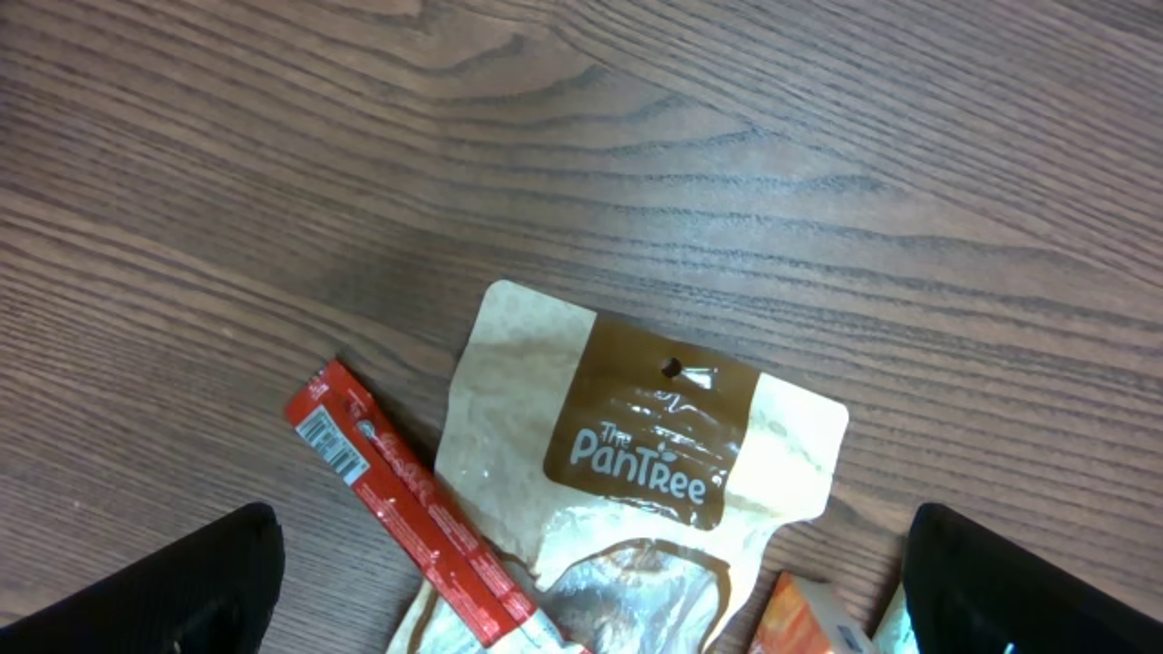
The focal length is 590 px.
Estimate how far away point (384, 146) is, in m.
0.22
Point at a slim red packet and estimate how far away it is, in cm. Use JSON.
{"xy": [337, 418], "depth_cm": 23.2}
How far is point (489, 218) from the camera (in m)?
0.23
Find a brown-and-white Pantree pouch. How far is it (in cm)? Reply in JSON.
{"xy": [631, 456], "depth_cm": 22.0}
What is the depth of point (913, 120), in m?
0.22
